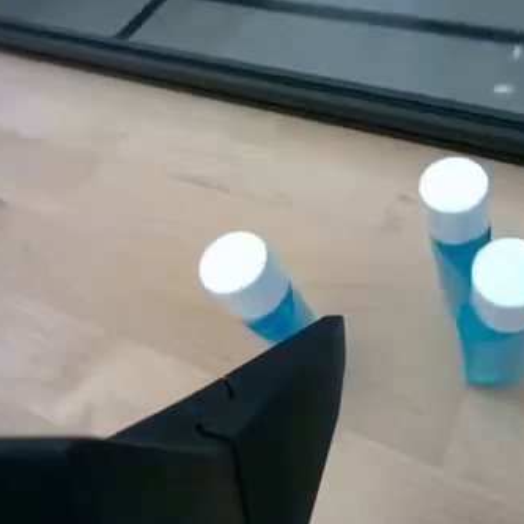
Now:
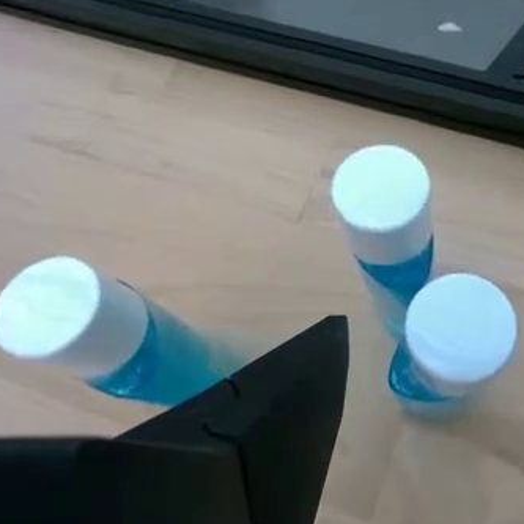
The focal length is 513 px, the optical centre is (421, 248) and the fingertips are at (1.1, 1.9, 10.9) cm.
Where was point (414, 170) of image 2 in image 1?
[478, 173]
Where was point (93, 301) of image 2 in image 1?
[263, 260]
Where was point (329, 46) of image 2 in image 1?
[406, 100]
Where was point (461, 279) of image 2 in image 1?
[509, 243]
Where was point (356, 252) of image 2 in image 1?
[433, 234]
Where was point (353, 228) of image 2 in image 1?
[434, 212]
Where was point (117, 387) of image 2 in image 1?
[262, 327]
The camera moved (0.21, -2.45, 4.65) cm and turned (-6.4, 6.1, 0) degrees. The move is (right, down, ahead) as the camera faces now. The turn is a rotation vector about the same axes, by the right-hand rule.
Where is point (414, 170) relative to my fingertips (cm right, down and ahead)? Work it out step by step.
Match in image 1: (478, 173)
Lens distortion: small
Corrected for the turn = (478, 173) rotated by (6.4, -6.1, 0) degrees = (424, 114)
Parallax in y = 114 - 170 = -56 px
Pixels from centre = 114 - 248 = -134 px
Depth = (focal length × move down - pixels from centre × move ahead) / parallax = (513 × (-2.45) - (-134) × 4.65) / (-56) = (-1256.85 - (-623.1)) / (-56) = -633.75 / (-56) = 11.3 cm
Right of the camera = (x - centre x) × depth / focal length = (414 - 421) × 11.3 / 513 = -0.2 cm
Down from the camera = (y - centre y) × depth / focal length = (170 - 248) × 11.3 / 513 = -1.7 cm
Offset = (right, down, depth) - fingertips = (-0.2, -1.7, 11.3) - (1.1, 1.9, 10.9) = (-1.3, -3.6, 0.4) cm
Between the fingers? no
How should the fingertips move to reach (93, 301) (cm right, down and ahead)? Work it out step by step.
Match in image 1: (263, 260)
Lens distortion: small
Corrected for the turn = (263, 260) rotated by (6.4, -6.1, 0) degrees = (200, 202)
Parallax in x = 200 - 93 = 107 px
Pixels from centre = 200 - 421 = -221 px
Depth = (focal length × move right - pixels from centre × move ahead) / parallax = (513 × 0.21 - (-221) × 4.65) / 107 = (107.73 - (-1027.65)) / 107 = 1135.38 / 107 = 10.6 cm
Right of the camera = (x - centre x) × depth / focal length = (93 - 421) × 10.6 / 513 = -6.8 cm
Down from the camera = (y - centre y) × depth / focal length = (301 - 248) × 10.6 / 513 = 1.1 cm
Offset = (right, down, depth) - fingertips = (-6.8, 1.1, 10.6) - (1.1, 1.9, 10.9) = (-7.9, -0.8, -0.3) cm
Between the fingers? no
